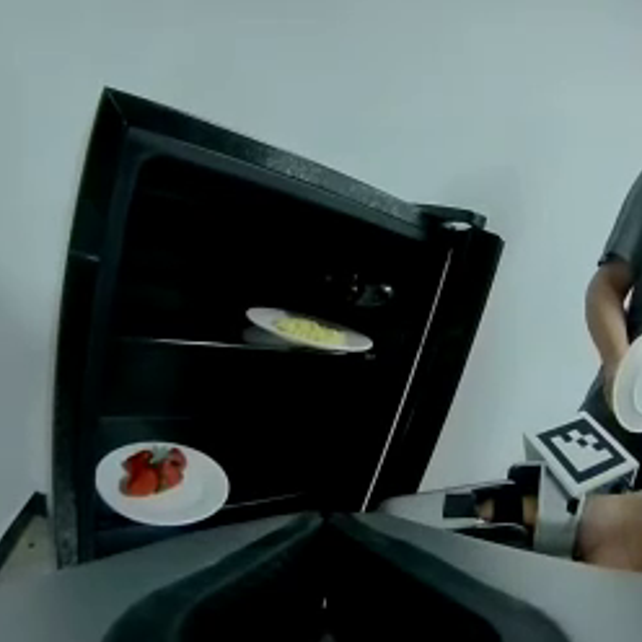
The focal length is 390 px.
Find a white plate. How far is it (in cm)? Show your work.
Position in the image: (262, 317)
Edges: (250, 319), (371, 347)
Size in pixels = √((371 - 250)² + (347 - 319)²) = 124 px
Actual size ≈ 14.3 cm
Depth = focal length × actual size / size in pixels = 390 × 14.3 / 124 = 45.0 cm
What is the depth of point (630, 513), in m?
0.203
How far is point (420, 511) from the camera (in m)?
0.266
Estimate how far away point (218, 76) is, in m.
0.869
